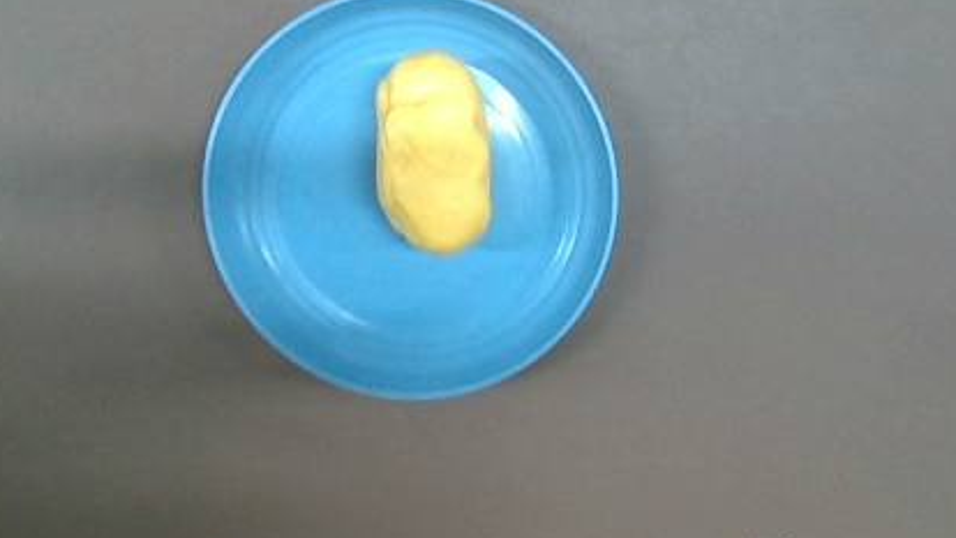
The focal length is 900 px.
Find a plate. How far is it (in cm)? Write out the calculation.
Pixel: (391, 319)
Endpoints: (204, 192), (617, 192)
Apparent size = 617 - 204 = 413 px
Physical size ≈ 19.8 cm
Distance = focal length · physical size / apparent size = 900 · 19.8 / 413 = 43.1 cm
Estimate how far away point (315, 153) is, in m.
0.436
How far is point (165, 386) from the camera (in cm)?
45.8
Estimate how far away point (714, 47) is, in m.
0.441
